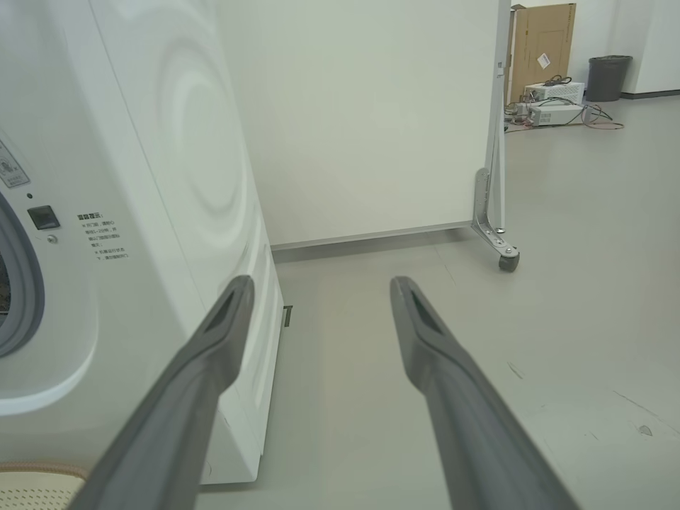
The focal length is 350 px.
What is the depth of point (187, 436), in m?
0.063
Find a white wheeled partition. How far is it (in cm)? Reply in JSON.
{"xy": [496, 178], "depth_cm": 107.0}
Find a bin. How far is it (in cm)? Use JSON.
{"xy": [606, 74], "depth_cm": 352.6}
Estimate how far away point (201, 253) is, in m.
0.437
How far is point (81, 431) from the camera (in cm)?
47.0
